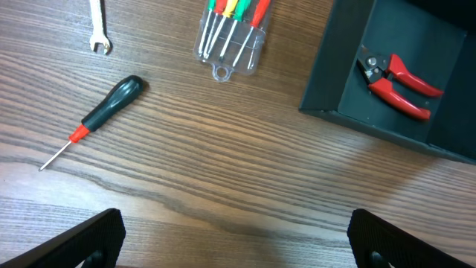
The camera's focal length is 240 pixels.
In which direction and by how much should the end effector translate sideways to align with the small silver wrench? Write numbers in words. Fifteen centimetres left.
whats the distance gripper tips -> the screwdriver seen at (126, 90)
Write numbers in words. Twenty-one centimetres.
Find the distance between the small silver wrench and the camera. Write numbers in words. Twenty-five centimetres.
